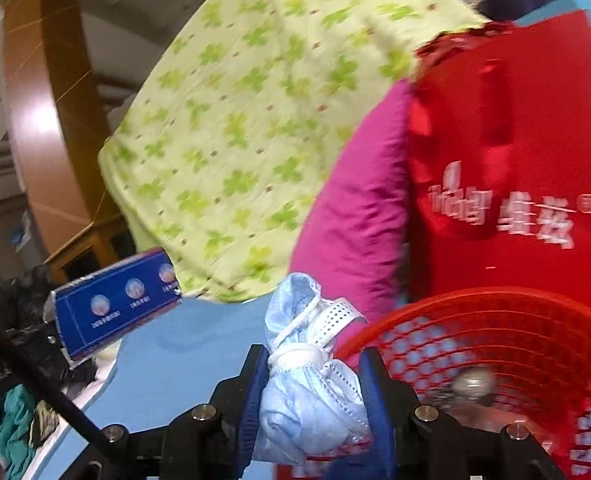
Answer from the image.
What's the camera's distance to the spot at pixel x=76, y=158? Round it. Write numbers in words. Answer: one hundred five centimetres
What is the Euclidean distance between the spot at pixel x=64, y=316 and the spot at pixel x=281, y=272? Round it. Write numbers in words. Answer: eighty-five centimetres
The spot at pixel x=338, y=146 vs the spot at pixel x=281, y=272, which is nearer the lens? Answer: the spot at pixel x=338, y=146
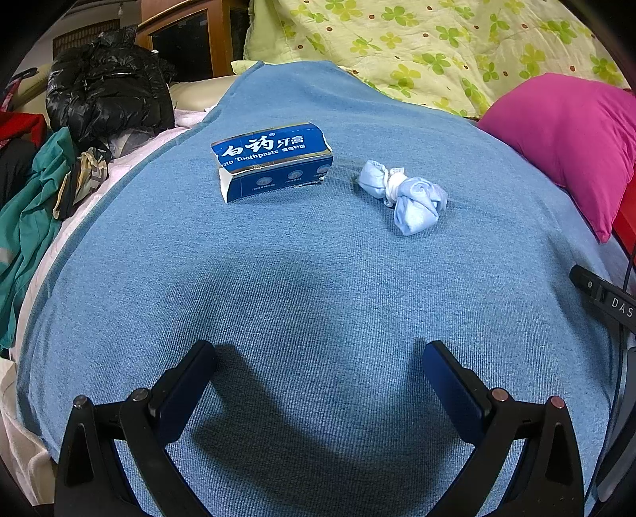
What's the camera's distance to the spot at pixel x=407, y=120? Round it. Write numbers in words. Answer: thirty-three centimetres
What is the Euclidean distance between the spot at pixel x=407, y=120 and the spot at pixel x=372, y=135? Round it. Write numbers in words. Answer: thirteen centimetres
The spot at pixel x=272, y=417 vs the spot at pixel x=465, y=331, which is nearer the lens? Answer: the spot at pixel x=272, y=417
